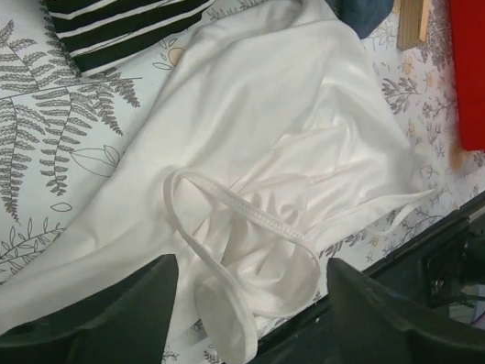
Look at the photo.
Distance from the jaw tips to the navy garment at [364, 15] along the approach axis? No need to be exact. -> around 23cm
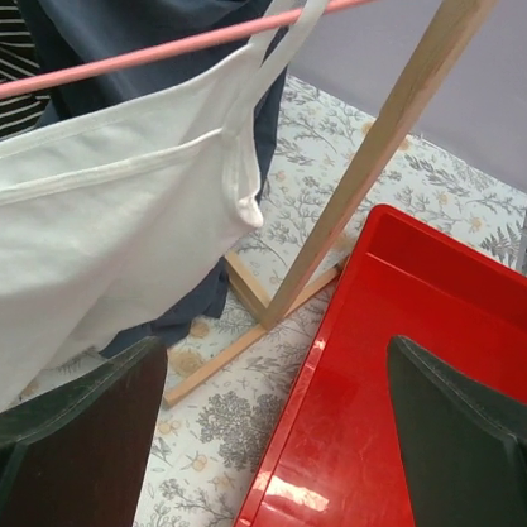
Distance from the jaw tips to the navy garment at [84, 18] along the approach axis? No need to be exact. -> around 19cm
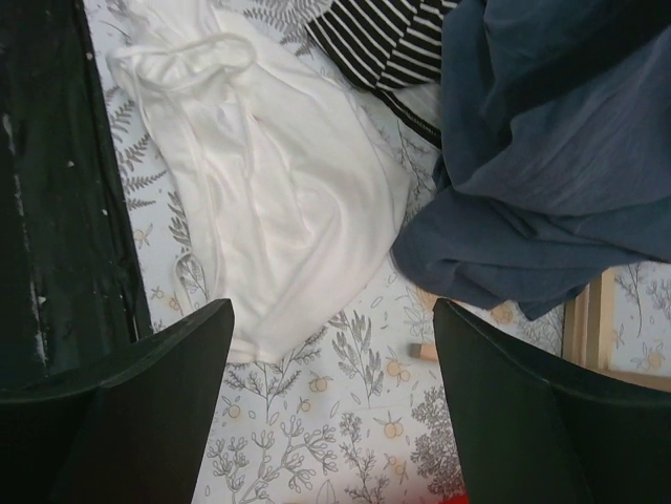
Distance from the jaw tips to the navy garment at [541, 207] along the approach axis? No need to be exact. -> around 11cm
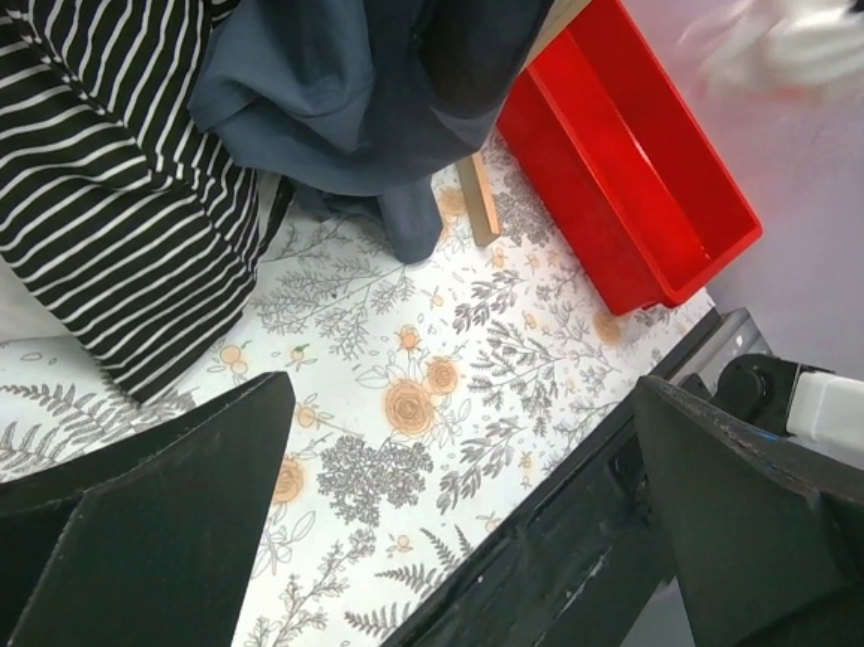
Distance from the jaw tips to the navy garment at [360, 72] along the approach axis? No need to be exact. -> around 22cm
